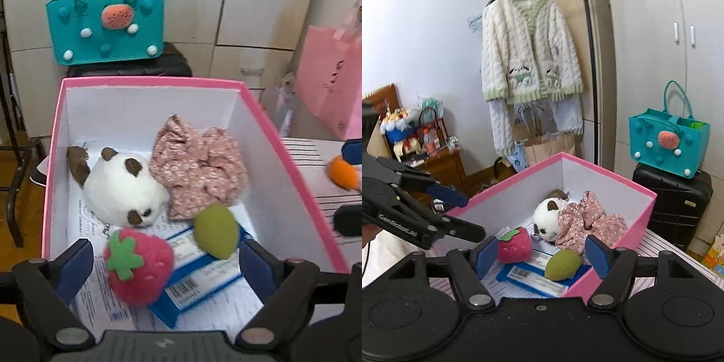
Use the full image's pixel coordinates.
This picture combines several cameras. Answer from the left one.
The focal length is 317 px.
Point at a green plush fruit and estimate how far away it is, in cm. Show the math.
Position in the image: (216, 230)
Opposite edges: (203, 209), (230, 257)
Apparent span = sqrt((230 - 203)^2 + (257 - 209)^2) = 55 px
Physical span: about 5.1 cm
Depth = focal length * physical span / apparent span = 317 * 5.1 / 55 = 29.4 cm
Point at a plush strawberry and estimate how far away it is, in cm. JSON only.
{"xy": [138, 265], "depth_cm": 23.6}
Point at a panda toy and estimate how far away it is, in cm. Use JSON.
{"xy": [123, 190], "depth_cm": 27.8}
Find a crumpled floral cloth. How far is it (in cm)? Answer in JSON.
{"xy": [196, 172], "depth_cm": 30.0}
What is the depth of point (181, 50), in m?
1.037
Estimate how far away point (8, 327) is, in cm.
5.7
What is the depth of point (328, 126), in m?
0.858
